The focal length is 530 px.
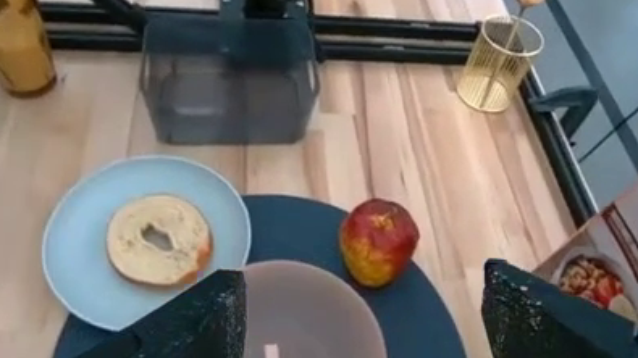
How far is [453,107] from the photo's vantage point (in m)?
0.72

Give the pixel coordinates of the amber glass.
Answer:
[12,13]

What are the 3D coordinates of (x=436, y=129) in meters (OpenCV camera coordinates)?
(0.155, -0.064, 0.690)

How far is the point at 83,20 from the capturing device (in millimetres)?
696

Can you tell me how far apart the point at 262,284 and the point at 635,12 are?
9.188 ft

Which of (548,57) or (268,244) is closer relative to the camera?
(268,244)

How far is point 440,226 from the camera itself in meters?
0.60

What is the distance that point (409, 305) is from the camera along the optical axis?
53.3 cm

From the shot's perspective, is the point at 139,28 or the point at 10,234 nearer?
the point at 10,234

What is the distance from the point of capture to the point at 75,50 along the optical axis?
2.233 feet

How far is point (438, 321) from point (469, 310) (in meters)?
0.04

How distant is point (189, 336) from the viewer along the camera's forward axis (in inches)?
2.82

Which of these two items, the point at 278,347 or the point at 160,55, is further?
the point at 160,55

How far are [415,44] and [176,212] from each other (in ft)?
1.44

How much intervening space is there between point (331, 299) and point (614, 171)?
1.77m

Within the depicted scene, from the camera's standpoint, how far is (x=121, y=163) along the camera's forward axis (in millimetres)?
555

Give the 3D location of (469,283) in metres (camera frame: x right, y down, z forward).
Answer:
(0.162, 0.112, 0.561)

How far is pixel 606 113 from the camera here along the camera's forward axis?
208.3 cm
